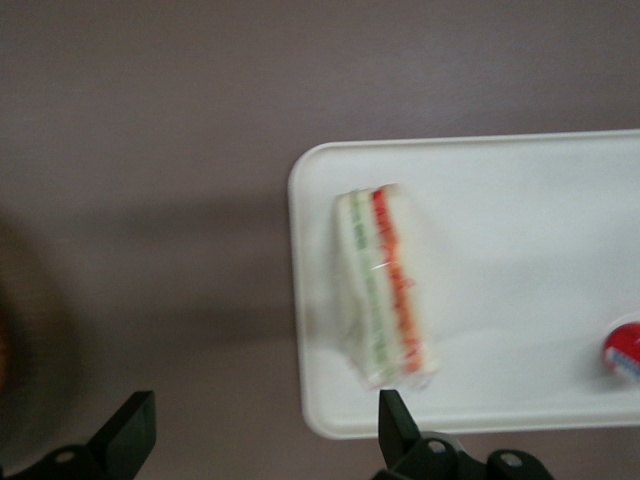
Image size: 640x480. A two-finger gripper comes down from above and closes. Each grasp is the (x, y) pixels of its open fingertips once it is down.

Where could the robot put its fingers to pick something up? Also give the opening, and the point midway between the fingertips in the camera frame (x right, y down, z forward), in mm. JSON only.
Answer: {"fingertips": [[331, 325], [439, 291]], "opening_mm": 78, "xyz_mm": [43, 44, 269]}

